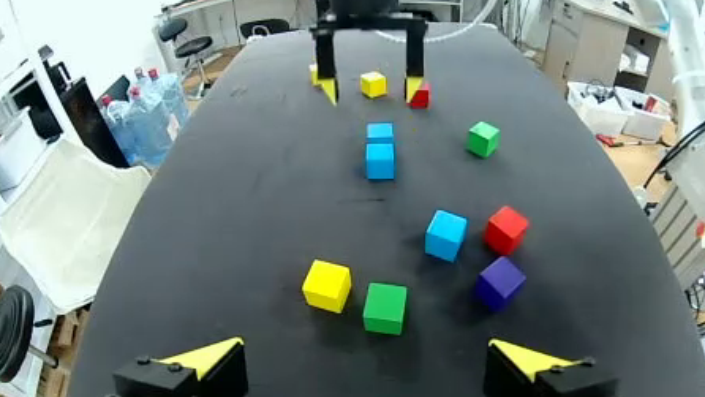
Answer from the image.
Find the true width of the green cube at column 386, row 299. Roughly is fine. 3 centimetres
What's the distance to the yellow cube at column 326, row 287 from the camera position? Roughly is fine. 26 centimetres
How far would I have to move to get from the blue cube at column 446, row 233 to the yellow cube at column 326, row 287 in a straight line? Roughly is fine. 11 centimetres
